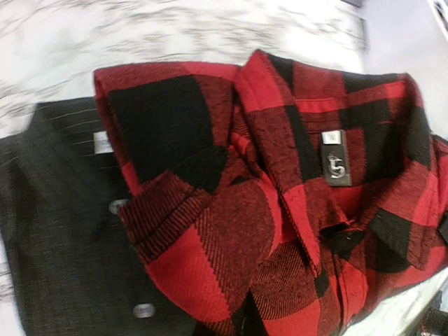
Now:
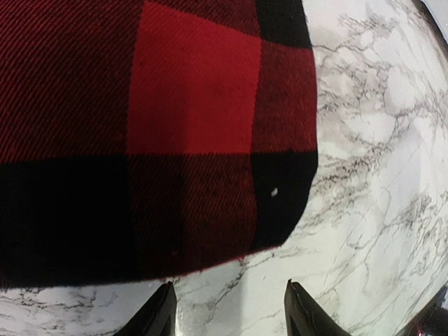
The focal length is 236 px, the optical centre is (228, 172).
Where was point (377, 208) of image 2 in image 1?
hidden
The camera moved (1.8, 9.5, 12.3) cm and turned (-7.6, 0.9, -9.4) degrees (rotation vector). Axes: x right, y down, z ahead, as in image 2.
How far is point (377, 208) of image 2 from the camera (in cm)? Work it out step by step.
In image 1: hidden, so can't triangulate
Depth by eye ≈ 17.6 cm
